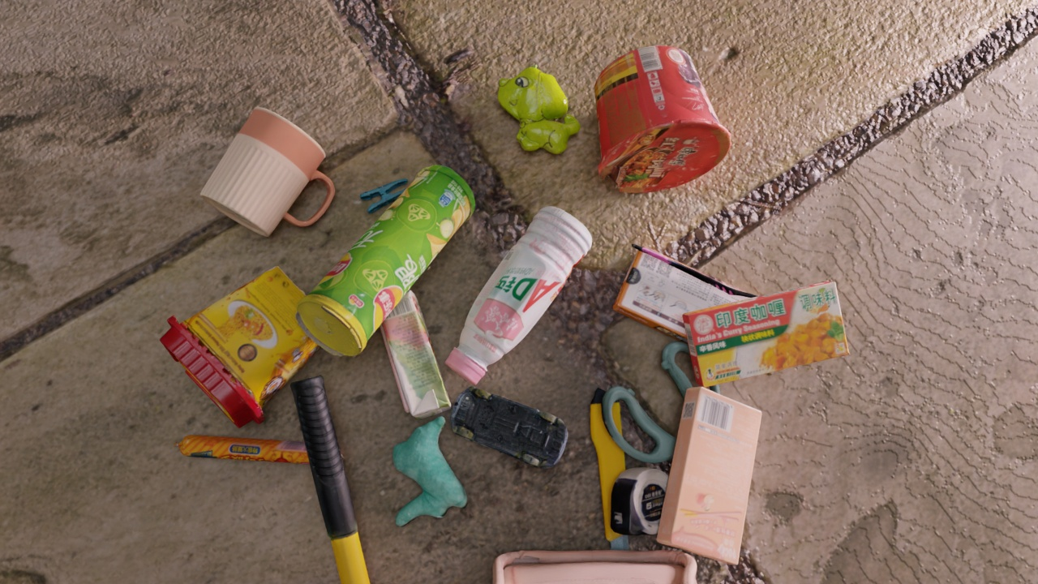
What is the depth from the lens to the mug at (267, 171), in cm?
77.3
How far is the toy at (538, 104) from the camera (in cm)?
83.4
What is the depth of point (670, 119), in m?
0.738
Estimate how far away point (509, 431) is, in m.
0.734
